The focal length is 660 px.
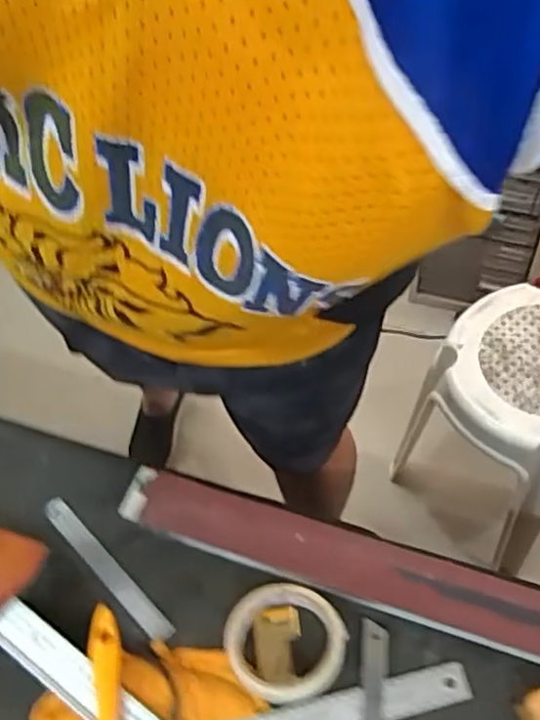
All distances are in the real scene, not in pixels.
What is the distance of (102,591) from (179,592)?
0.243 ft

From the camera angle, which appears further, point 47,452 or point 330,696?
point 47,452

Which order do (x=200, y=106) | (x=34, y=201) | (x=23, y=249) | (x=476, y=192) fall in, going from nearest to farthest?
1. (x=476, y=192)
2. (x=200, y=106)
3. (x=34, y=201)
4. (x=23, y=249)

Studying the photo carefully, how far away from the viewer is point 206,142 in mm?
278

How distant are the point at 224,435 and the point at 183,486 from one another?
0.931 meters

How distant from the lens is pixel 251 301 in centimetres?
36.0

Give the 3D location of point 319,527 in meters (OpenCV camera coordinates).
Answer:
(0.047, 0.157, 0.599)

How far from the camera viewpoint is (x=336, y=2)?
0.679 feet

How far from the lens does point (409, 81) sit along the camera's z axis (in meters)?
0.201

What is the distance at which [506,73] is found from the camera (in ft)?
0.601

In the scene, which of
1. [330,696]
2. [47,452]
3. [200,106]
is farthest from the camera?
[47,452]

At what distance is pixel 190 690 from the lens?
19.30 inches

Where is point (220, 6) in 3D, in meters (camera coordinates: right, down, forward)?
(-0.015, -0.107, 0.225)

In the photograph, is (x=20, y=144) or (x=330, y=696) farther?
(x=330, y=696)

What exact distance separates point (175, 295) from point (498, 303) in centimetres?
84.1

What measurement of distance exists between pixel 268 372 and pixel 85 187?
0.374 metres

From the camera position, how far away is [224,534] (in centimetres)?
59.8

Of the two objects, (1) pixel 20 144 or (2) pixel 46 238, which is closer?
(1) pixel 20 144

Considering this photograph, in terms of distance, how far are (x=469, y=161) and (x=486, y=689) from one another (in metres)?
0.447

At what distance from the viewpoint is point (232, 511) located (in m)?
0.607

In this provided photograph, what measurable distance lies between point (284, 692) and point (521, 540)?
77.3 cm

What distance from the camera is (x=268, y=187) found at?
28.0 cm

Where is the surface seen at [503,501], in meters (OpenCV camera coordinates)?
(0.493, 0.300, 1.343)
